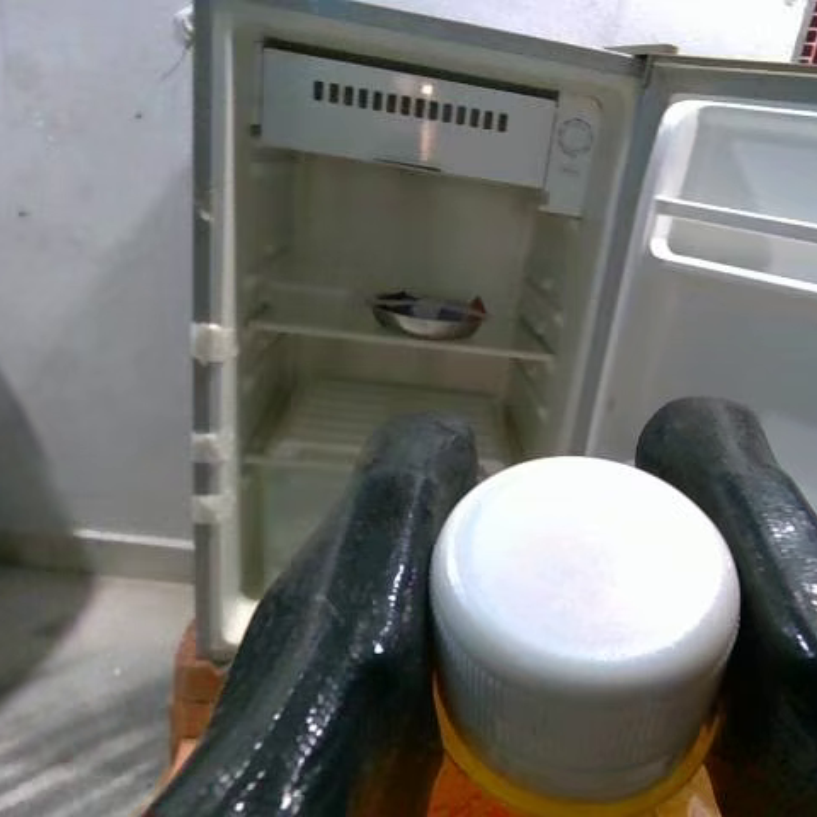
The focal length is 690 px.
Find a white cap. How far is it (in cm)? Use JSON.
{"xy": [582, 622], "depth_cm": 6.0}
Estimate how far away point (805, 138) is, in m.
0.601
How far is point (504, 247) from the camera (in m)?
1.057
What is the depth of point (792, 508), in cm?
6.9
